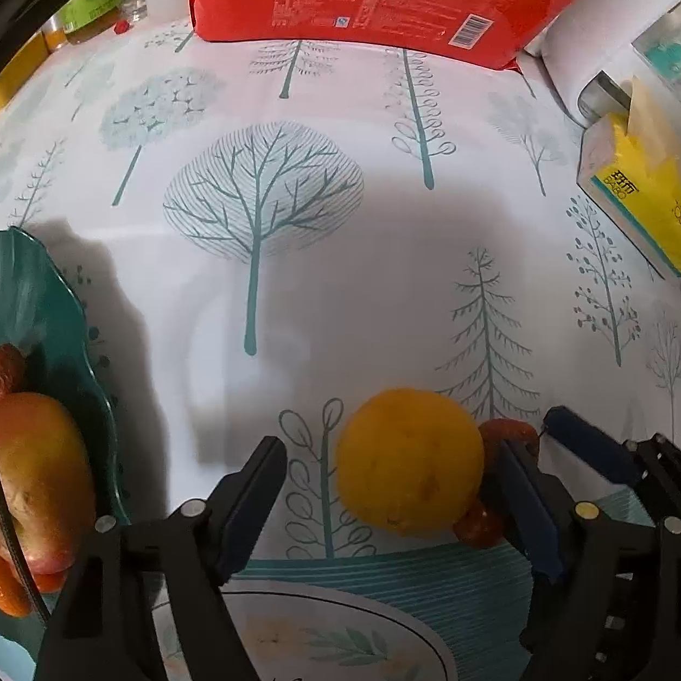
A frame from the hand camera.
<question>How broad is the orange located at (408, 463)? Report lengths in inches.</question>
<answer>1.9 in</answer>
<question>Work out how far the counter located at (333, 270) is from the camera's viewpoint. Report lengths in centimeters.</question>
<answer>14.3 cm</answer>
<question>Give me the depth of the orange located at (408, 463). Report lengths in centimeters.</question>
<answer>9.0 cm</answer>
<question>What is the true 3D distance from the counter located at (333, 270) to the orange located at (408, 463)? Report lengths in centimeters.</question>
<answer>9.1 cm</answer>
